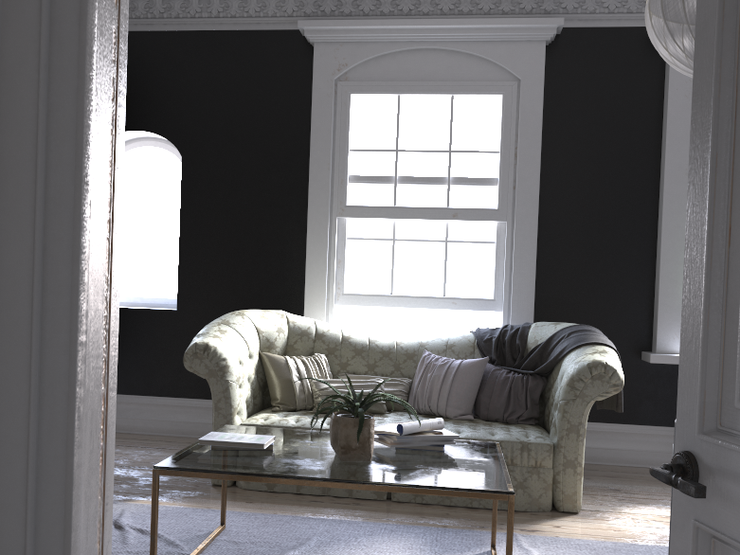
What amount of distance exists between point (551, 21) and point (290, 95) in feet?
7.07

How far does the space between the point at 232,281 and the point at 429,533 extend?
3.25 m

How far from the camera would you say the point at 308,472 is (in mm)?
3385

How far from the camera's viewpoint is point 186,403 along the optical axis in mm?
7083

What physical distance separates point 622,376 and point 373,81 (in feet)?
10.4

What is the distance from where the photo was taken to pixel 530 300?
6.70m

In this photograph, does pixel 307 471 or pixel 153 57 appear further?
pixel 153 57

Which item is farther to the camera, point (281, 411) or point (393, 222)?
point (393, 222)

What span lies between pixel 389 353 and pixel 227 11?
10.5 feet

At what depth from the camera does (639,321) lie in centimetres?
675

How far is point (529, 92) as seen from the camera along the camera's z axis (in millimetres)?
6730

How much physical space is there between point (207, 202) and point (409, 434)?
3798 millimetres

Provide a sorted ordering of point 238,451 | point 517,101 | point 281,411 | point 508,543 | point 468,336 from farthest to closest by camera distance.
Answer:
point 517,101 → point 468,336 → point 281,411 → point 238,451 → point 508,543

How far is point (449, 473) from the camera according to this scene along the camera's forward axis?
350cm

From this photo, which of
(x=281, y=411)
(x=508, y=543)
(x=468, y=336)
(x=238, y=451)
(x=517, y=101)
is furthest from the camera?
(x=517, y=101)

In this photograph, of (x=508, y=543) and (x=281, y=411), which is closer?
(x=508, y=543)

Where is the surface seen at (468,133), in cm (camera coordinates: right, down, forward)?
(79, -115, 683)

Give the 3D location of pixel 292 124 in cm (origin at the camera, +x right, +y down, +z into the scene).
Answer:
(-65, -128, 705)

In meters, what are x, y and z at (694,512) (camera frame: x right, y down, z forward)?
(0.62, 0.45, 1.62)

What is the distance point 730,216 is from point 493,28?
5.44 metres

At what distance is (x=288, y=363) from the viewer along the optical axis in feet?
19.5

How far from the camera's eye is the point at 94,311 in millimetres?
702

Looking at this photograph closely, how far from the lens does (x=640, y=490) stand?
588 cm
